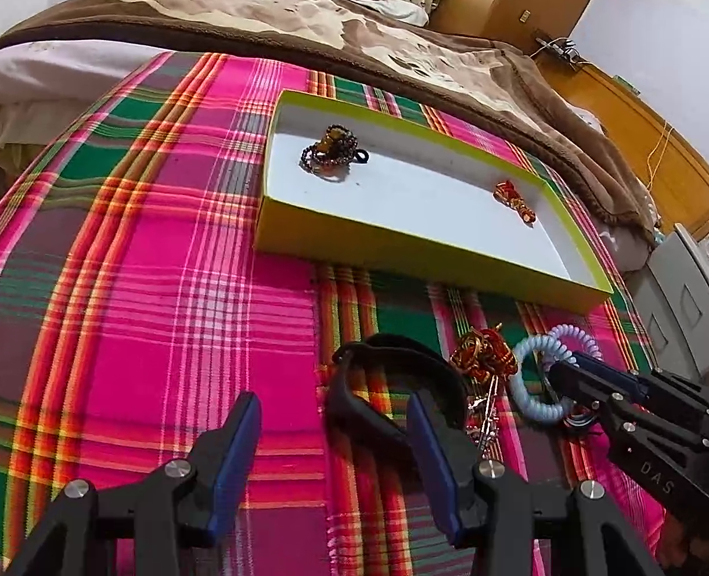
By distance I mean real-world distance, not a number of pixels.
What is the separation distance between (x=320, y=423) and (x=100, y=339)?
0.097m

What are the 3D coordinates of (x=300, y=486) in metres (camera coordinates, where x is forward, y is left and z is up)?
(0.116, 0.019, -0.073)

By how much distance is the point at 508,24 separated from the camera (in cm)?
145.7

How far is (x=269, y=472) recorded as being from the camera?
11.5 centimetres

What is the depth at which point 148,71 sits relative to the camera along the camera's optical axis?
0.262m

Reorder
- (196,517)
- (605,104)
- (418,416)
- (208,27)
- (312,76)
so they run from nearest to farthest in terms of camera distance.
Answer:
1. (196,517)
2. (418,416)
3. (312,76)
4. (208,27)
5. (605,104)

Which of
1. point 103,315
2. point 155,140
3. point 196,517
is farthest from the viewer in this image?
point 155,140

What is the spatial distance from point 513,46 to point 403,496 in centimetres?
218.1

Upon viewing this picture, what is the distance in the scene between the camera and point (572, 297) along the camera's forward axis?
235 mm

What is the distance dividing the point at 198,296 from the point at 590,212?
0.829 metres

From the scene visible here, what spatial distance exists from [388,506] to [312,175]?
0.198 m

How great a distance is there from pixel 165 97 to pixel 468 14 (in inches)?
86.93

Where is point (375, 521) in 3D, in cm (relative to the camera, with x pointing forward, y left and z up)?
(11.6, -0.9, -8.9)

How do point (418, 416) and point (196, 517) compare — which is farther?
point (418, 416)

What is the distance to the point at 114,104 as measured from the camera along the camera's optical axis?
210 millimetres

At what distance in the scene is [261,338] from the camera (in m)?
0.147

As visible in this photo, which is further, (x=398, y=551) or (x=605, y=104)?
(x=605, y=104)

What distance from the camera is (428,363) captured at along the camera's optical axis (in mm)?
161

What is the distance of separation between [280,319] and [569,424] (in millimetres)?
178

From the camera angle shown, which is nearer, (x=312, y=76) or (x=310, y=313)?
(x=310, y=313)

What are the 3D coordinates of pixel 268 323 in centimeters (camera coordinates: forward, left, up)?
(15.3, 3.8, -1.6)

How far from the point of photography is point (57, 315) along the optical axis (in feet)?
0.371

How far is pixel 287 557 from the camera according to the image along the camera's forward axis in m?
0.097
